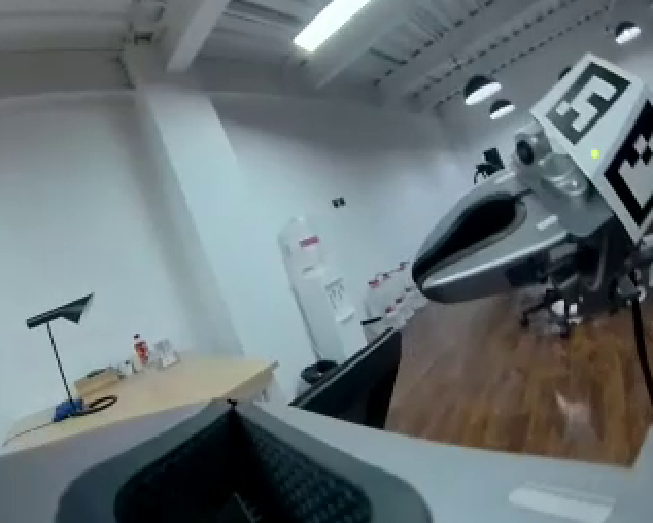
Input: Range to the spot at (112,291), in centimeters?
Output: 155.6 centimeters
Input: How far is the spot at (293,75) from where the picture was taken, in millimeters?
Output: 3368 millimeters
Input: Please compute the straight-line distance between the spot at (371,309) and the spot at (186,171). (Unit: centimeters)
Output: 225.4 centimeters
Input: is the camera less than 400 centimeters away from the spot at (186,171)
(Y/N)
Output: Y
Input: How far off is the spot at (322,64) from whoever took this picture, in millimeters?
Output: 3350 millimeters
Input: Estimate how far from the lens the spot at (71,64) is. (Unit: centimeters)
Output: 144.0 centimeters
